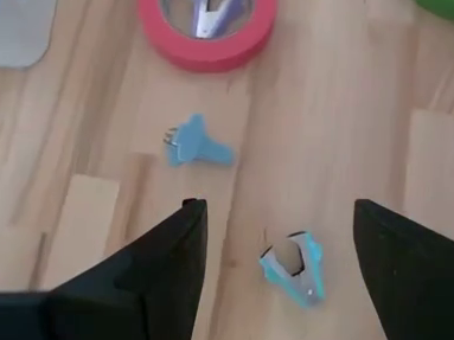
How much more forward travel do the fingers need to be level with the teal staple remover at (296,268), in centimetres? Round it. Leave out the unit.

16

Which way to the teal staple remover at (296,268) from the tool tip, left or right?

right

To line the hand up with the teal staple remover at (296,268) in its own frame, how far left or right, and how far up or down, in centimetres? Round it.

3 to the right, 14 down

